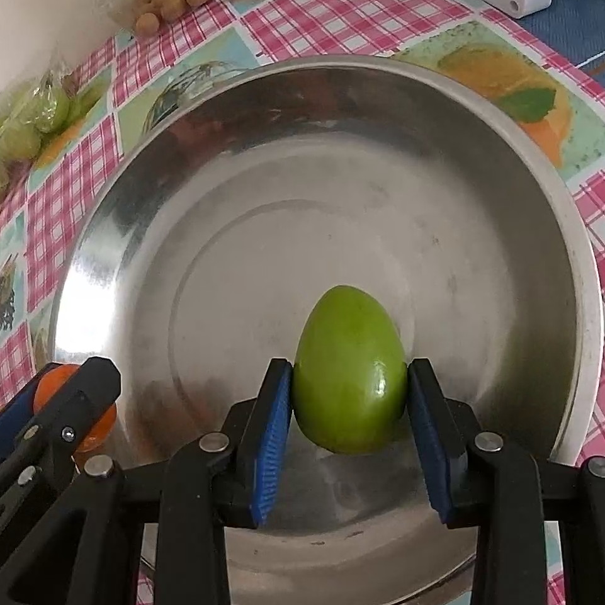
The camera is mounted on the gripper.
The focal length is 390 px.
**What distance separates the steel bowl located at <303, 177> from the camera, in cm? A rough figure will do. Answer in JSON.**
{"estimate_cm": 18}

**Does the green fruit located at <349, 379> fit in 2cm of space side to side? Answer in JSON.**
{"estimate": false}

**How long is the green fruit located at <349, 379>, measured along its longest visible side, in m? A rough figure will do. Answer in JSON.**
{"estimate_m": 0.05}

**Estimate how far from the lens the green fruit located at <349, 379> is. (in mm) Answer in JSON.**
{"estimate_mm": 105}

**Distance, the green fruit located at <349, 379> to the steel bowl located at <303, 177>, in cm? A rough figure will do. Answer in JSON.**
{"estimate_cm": 10}

